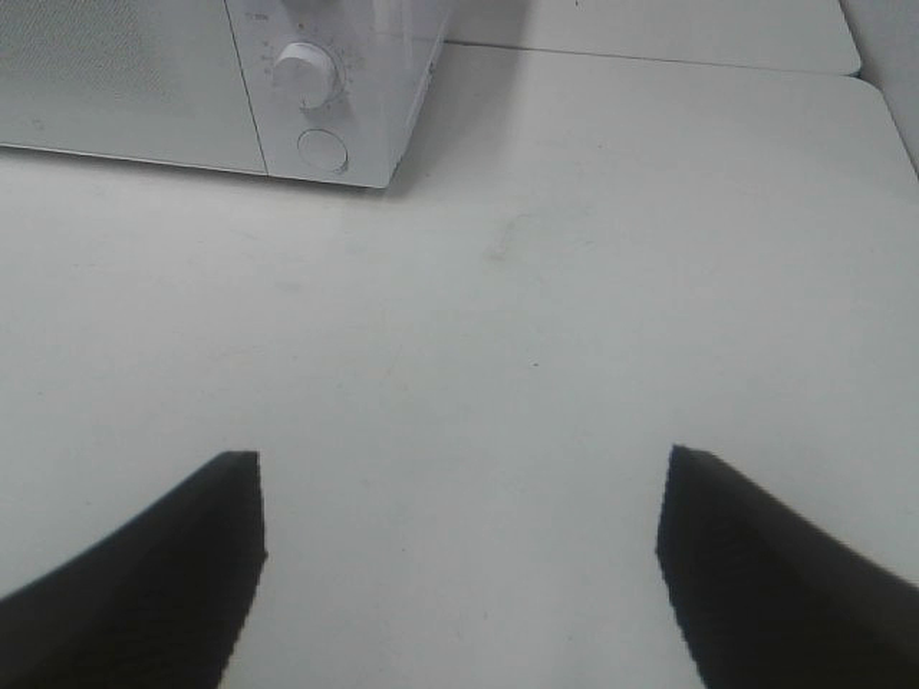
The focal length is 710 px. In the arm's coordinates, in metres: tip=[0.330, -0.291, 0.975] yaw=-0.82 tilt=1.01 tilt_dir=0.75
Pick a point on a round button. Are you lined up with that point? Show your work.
Round button: pixel (323, 151)
Where the gripper would land if it went straight down: below the picture
Gap right in the picture ~ -0.089 m
Gap up in the picture ~ 0.352 m
Picture right, in the arm's axes = (cos(yaw), sin(yaw)) = (cos(-0.82), sin(-0.82)) = (0.682, -0.731)
Picture up, in the arm's axes = (-sin(yaw), cos(yaw)) = (0.731, 0.682)
Move = gap right * picture right + gap up * picture up = -0.089 * (0.682, -0.731) + 0.352 * (0.731, 0.682) = (0.197, 0.305) m
Goal = tip + move = (0.330, -0.291) + (0.197, 0.305) = (0.527, 0.014) m
Distance to move = sqrt(0.197**2 + 0.305**2) = 0.363 m
Lined up (within 0.02 m)? 0.363 >= 0.02, so no
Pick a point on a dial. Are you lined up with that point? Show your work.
Dial: pixel (308, 78)
Where the gripper would land if it went straight down: below the picture
Gap right in the picture ~ -0.087 m
Gap up in the picture ~ 0.340 m
Picture right, in the arm's axes = (cos(yaw), sin(yaw)) = (cos(-0.82), sin(-0.82)) = (0.682, -0.731)
Picture up, in the arm's axes = (-sin(yaw), cos(yaw)) = (0.731, 0.682)
Move = gap right * picture right + gap up * picture up = -0.087 * (0.682, -0.731) + 0.340 * (0.731, 0.682) = (0.189, 0.295) m
Goal = tip + move = (0.330, -0.291) + (0.189, 0.295) = (0.519, 0.004) m
Distance to move = sqrt(0.189**2 + 0.295**2) = 0.350 m
Lined up (within 0.02 m)? 0.350 >= 0.02, so no
